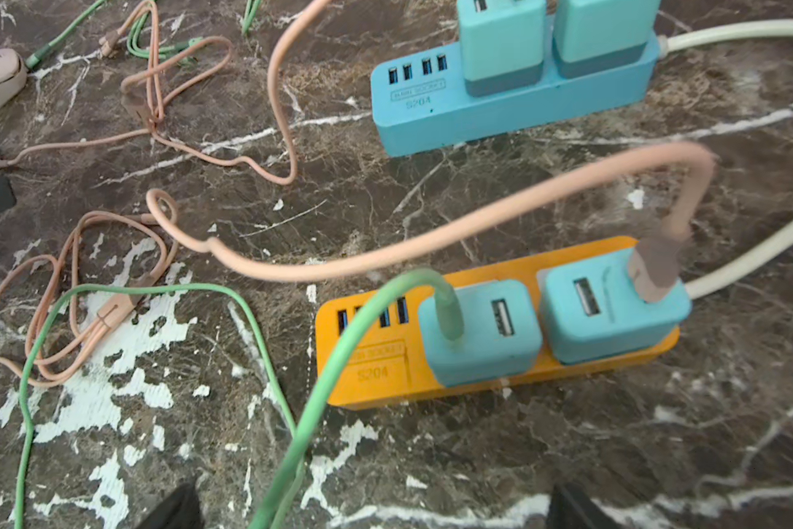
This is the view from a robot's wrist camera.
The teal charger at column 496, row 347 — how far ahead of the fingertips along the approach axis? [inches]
1.9 in.
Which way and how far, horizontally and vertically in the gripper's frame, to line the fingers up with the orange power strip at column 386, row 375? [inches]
Right: 0.2 in, then down: 2.2 in.
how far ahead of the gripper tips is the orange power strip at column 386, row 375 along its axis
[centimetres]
8.3 cm.
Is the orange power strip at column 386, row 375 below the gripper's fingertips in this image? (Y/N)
N.
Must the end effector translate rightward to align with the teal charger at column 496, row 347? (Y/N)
Y.
